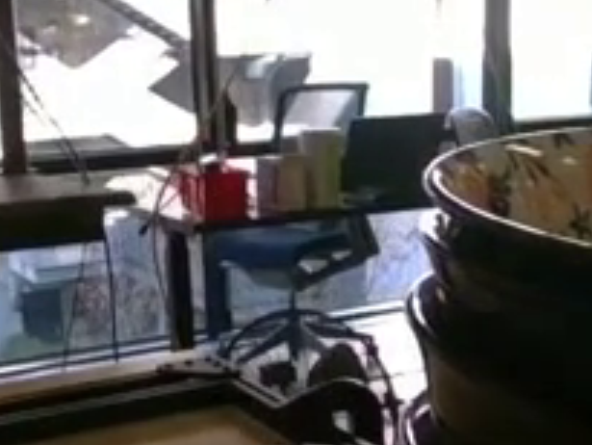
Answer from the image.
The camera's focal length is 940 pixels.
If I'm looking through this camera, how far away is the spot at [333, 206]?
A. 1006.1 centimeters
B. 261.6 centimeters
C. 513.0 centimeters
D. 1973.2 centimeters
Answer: B. 261.6 centimeters
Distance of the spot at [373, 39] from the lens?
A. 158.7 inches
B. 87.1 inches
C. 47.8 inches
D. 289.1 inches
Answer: A. 158.7 inches
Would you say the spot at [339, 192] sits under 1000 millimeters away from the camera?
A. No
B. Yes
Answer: A. No
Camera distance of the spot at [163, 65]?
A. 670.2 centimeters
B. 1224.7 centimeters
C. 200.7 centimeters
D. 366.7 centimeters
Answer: D. 366.7 centimeters
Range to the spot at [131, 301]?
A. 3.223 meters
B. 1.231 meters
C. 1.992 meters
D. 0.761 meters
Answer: A. 3.223 meters
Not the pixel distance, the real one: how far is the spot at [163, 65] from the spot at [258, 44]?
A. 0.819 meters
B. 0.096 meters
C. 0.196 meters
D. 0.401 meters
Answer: D. 0.401 meters
